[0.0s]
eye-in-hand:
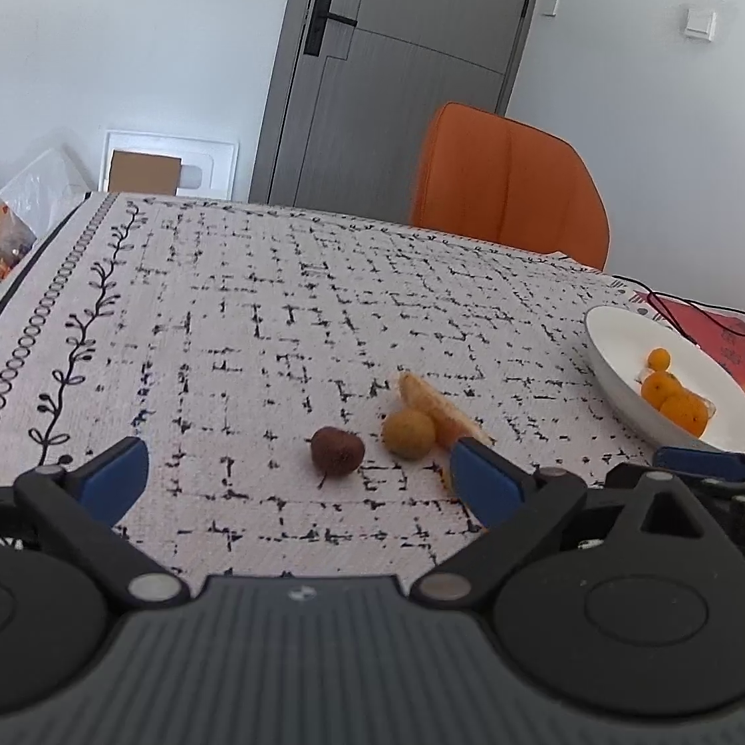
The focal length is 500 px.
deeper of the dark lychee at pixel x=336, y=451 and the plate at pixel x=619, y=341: plate
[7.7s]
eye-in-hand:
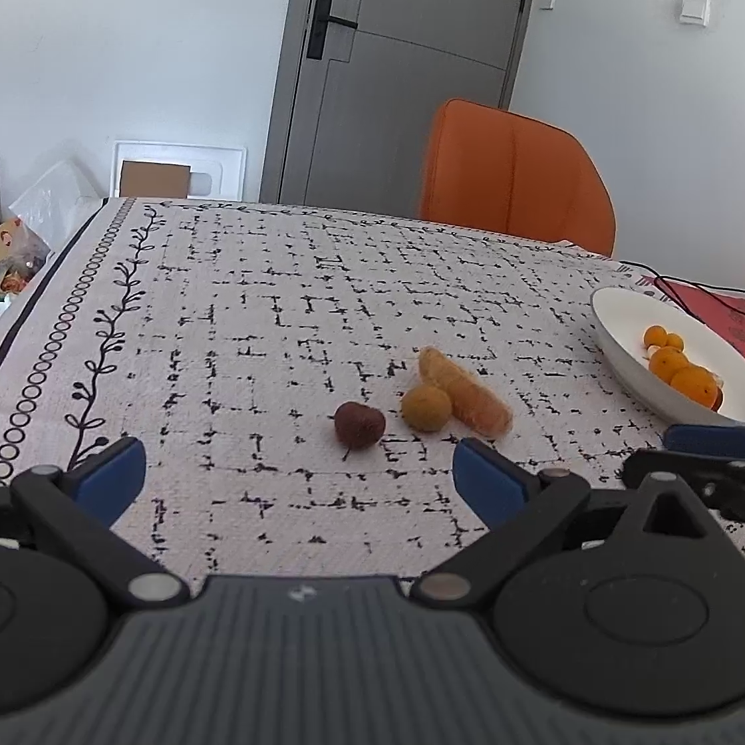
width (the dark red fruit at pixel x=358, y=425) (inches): 1
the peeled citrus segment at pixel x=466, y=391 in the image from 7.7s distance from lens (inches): 10
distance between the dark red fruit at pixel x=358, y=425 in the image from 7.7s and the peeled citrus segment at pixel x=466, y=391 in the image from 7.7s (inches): 3
